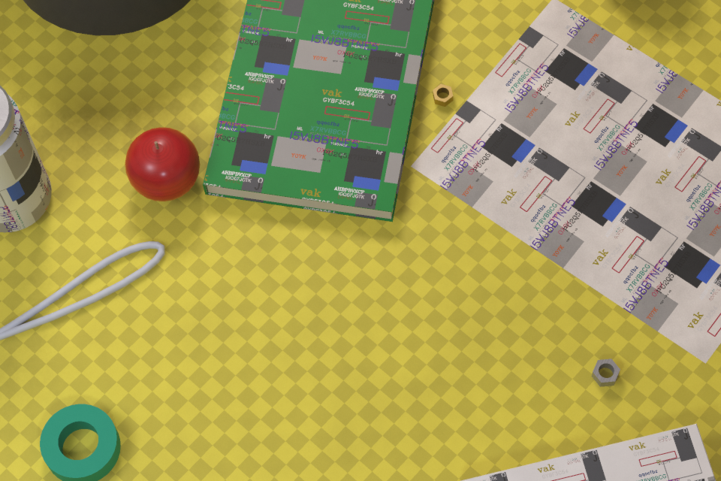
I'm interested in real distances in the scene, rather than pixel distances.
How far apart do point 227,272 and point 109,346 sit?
0.115 m

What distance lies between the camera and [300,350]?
4.653 ft

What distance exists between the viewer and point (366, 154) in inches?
57.84

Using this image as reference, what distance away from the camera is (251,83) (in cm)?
150.2

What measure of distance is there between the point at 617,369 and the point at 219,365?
0.320 metres

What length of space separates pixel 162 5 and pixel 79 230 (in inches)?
8.54

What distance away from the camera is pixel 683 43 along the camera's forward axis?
152.6 centimetres

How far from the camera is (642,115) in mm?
1497

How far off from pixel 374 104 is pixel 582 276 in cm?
23.1

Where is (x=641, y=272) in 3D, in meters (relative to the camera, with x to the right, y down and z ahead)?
(0.232, 0.026, 1.436)

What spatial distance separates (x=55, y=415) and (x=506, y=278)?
38.2cm

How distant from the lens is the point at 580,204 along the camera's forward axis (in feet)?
4.803

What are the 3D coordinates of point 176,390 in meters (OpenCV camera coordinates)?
(-0.148, 0.121, 1.408)

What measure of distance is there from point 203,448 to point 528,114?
15.78 inches

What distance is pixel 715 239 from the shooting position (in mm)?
1446

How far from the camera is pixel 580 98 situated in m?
1.506

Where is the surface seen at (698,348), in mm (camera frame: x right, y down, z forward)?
(273, 87, 1406)

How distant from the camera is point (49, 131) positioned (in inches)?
59.53
